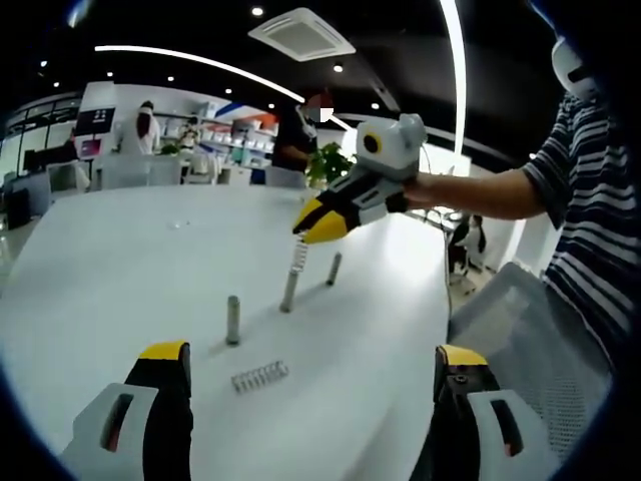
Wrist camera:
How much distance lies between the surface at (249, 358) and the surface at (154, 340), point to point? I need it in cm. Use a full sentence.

The distance from the surface at (249, 358) to the surface at (154, 340) is 10.5 centimetres.

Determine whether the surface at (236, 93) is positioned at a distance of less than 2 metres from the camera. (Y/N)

N.

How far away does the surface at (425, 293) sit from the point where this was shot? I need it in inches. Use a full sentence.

Measured from the camera, the surface at (425, 293) is 16.6 inches away.

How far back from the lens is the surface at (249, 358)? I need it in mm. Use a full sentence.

From where the picture was taken, the surface at (249, 358) is about 184 millimetres away.

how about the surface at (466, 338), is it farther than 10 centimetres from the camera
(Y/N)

Y.

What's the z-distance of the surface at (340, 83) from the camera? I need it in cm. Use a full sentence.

The range from the camera to the surface at (340, 83) is 328.5 centimetres.

